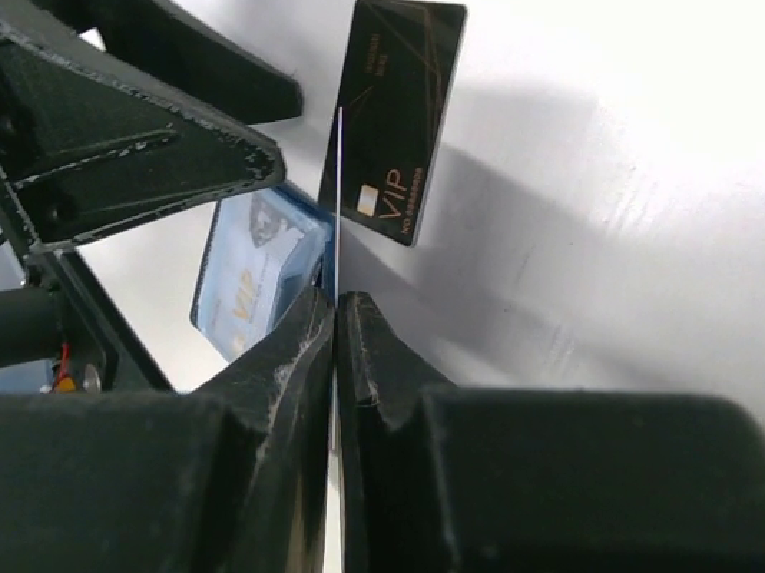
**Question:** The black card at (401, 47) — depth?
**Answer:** ~20.0 centimeters

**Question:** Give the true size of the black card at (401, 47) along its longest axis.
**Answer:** ~8.3 centimeters

